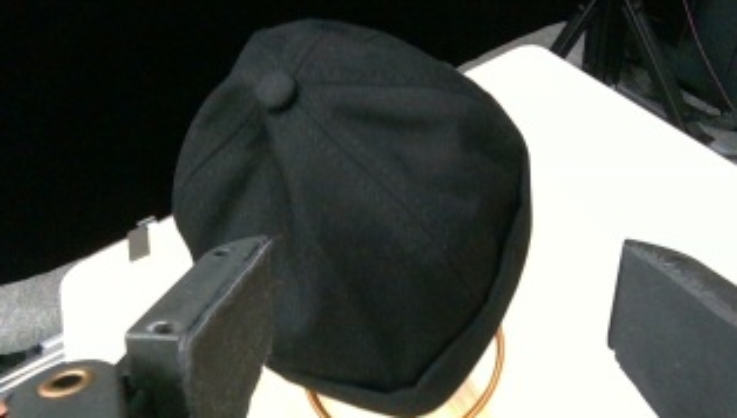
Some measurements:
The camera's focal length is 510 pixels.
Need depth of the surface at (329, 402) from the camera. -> 38.4 cm.
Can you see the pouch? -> Nope.
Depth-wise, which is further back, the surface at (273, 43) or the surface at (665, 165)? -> The surface at (665, 165).
